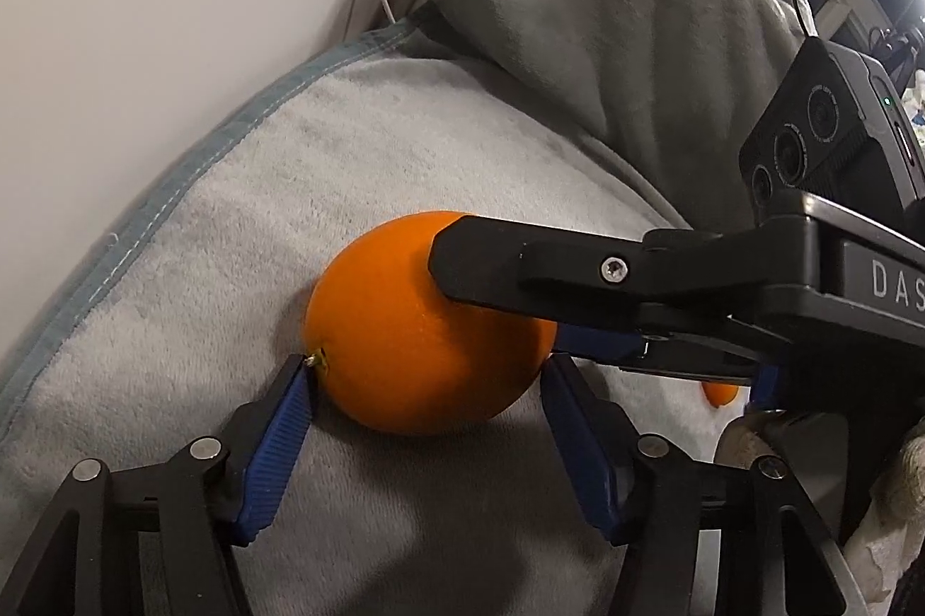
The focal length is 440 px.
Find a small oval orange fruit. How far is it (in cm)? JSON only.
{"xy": [404, 358], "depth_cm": 9.6}
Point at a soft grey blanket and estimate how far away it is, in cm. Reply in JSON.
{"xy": [597, 44], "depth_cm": 25.7}
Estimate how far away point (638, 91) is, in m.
0.27
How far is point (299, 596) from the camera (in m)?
0.08
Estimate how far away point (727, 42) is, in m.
0.22
